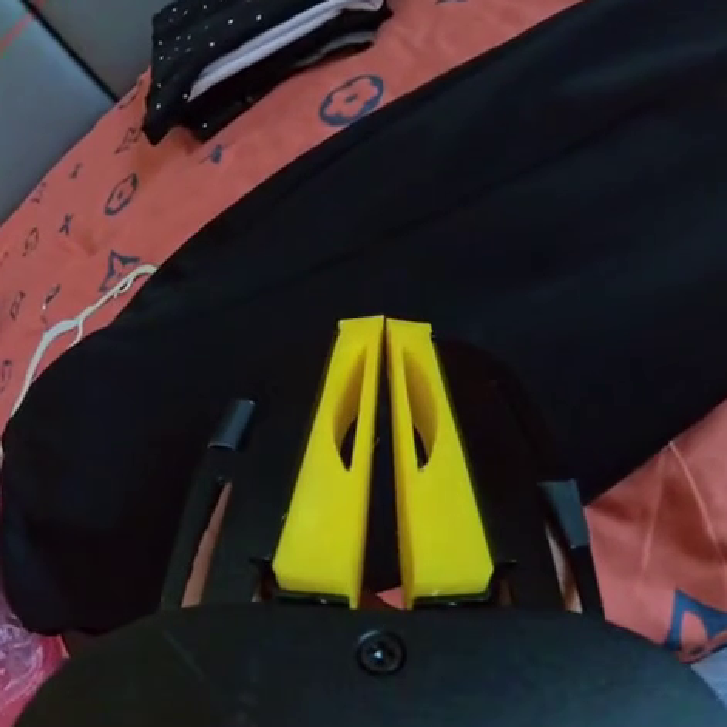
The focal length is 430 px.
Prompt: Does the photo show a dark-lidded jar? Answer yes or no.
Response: No.

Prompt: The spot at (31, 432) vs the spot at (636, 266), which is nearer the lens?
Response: The spot at (636, 266).

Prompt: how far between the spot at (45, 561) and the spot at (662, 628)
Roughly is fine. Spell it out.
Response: Thirty-seven centimetres.

